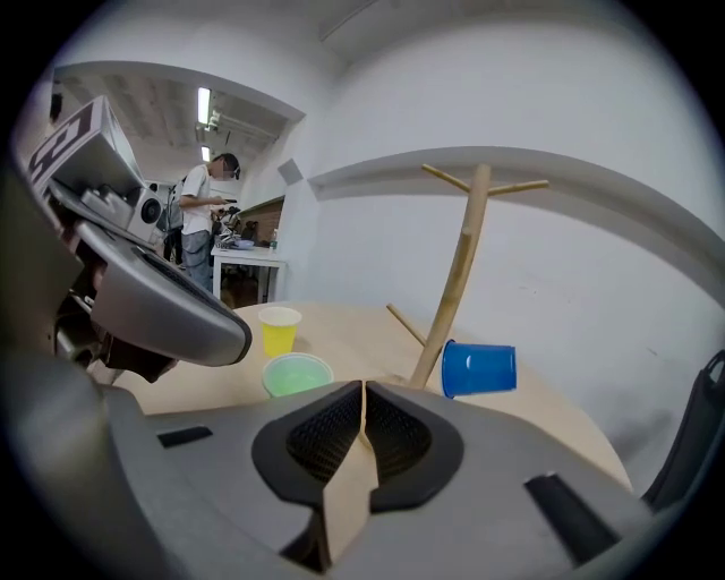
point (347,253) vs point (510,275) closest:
point (510,275)
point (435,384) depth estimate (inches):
12.0
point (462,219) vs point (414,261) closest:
point (462,219)
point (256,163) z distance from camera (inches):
129.9
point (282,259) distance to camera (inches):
52.8
